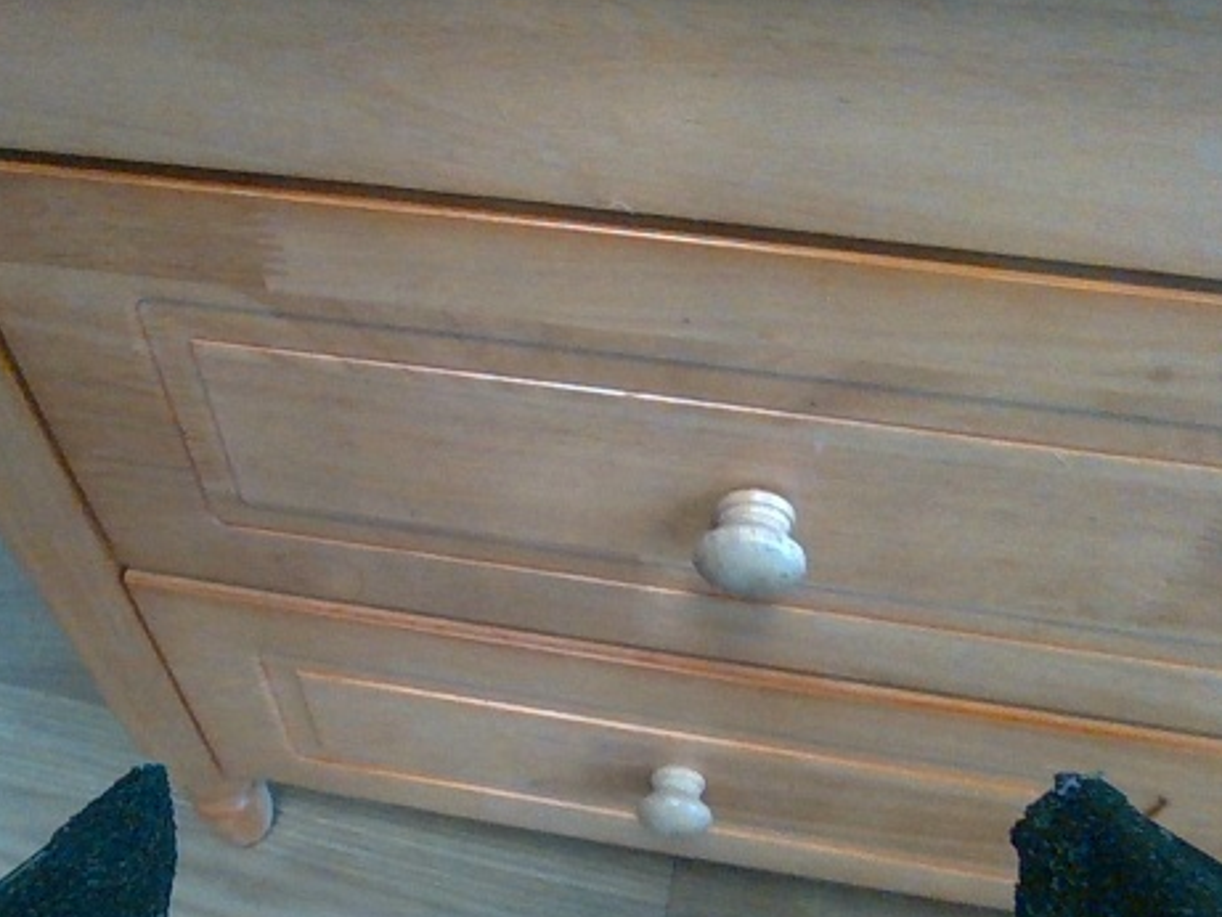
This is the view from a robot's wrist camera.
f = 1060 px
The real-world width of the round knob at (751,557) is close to 23 mm.
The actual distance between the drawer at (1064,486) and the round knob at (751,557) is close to 68 mm.
